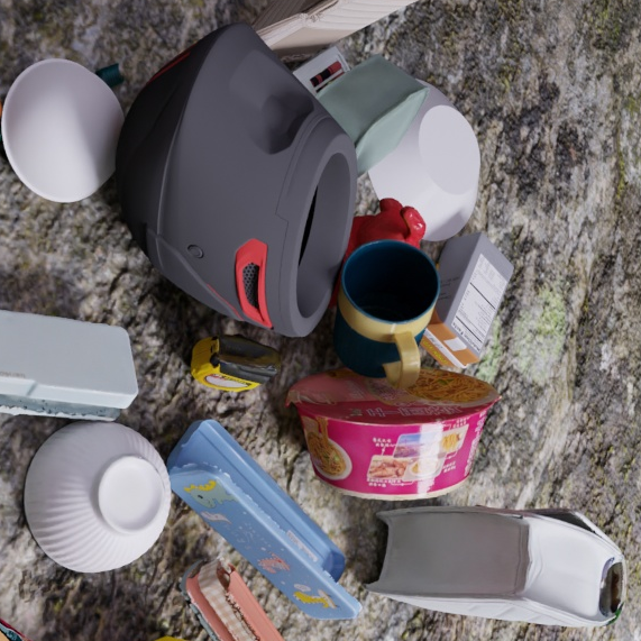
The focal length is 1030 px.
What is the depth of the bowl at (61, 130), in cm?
79.4
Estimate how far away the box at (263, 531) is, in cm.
87.1
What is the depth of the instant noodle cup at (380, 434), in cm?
90.5
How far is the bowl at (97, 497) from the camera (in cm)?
78.0
